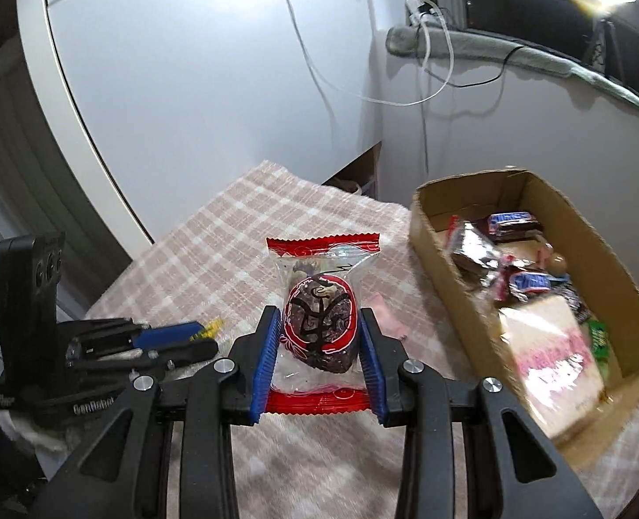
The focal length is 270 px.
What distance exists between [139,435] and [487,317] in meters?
0.235

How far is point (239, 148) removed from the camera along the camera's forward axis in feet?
1.285

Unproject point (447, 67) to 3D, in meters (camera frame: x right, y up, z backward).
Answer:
(0.280, 0.410, -0.427)

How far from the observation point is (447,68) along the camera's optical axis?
0.429m

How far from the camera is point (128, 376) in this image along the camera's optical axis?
0.115 meters

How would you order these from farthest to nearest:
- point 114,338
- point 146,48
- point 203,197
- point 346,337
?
point 203,197, point 146,48, point 114,338, point 346,337

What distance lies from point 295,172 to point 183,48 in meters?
0.319

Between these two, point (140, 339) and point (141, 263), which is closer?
point (140, 339)

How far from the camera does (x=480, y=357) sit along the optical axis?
15.0 centimetres

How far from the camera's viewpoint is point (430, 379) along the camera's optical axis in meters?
0.070

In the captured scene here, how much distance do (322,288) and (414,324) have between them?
5.25 inches

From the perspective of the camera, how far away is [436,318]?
0.208 meters

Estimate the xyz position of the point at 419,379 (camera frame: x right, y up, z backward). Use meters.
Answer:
(0.029, -0.035, -0.070)

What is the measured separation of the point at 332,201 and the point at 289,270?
22.0cm

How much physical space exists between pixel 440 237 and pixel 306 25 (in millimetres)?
431

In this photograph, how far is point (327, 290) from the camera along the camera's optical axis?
107 mm

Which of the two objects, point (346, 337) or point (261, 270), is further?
point (261, 270)

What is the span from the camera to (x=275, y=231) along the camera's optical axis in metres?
0.308

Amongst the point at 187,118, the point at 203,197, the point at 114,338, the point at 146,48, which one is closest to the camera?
the point at 114,338

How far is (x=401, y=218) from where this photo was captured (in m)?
0.290

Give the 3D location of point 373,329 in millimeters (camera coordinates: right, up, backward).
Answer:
(21, -27, -100)

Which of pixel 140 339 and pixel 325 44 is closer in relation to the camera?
pixel 140 339

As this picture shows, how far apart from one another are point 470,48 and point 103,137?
0.650 meters
